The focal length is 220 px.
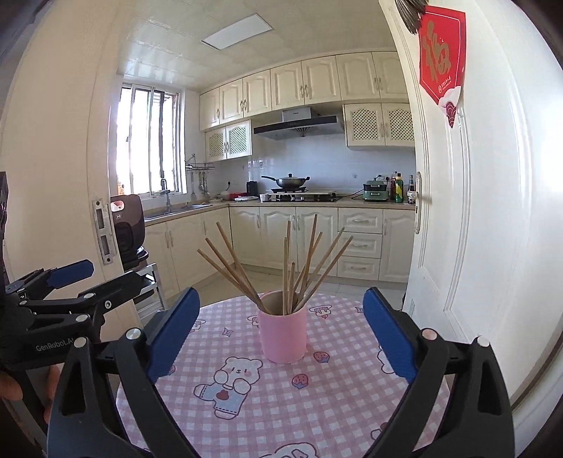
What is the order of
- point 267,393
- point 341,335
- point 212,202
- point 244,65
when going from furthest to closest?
point 212,202 → point 244,65 → point 341,335 → point 267,393

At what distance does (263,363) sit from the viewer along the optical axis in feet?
1.061

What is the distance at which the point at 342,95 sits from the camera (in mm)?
1708

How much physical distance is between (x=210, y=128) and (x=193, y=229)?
1.401m

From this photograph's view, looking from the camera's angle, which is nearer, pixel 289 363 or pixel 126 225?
pixel 289 363

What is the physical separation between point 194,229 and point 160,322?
198.3 cm

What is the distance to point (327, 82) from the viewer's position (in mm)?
1725

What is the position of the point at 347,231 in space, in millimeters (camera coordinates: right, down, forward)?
(585, 22, 1852)

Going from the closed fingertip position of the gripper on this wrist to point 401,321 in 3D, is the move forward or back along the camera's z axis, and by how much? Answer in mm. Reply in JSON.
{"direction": "back", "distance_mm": 52}

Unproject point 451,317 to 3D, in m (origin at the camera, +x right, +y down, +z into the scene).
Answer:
(0.441, 0.227, 0.394)

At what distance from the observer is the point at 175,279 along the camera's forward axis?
5.655ft

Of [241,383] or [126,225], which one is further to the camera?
[126,225]

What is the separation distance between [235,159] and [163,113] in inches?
45.22

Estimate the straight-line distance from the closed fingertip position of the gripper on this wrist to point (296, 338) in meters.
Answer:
0.232

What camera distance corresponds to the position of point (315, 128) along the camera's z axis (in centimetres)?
195.0

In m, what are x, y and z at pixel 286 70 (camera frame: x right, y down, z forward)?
(0.069, -1.675, 1.854)

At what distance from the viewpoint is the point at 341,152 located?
7.199 ft

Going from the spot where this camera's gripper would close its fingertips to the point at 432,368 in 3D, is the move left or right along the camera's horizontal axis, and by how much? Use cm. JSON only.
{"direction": "right", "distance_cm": 4.9}

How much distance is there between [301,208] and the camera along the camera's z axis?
1999mm

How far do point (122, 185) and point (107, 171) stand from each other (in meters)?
1.813

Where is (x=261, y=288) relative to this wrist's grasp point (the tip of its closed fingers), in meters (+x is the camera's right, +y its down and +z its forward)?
(-0.180, 0.520, 1.892)

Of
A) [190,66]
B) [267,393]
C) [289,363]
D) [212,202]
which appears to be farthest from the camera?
[212,202]

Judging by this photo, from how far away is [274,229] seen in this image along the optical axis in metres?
2.171

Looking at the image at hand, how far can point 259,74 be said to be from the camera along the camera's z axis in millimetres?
1992

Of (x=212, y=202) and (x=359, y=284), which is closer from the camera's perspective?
(x=359, y=284)

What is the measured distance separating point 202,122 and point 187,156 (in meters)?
0.526

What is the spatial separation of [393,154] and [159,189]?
2570mm
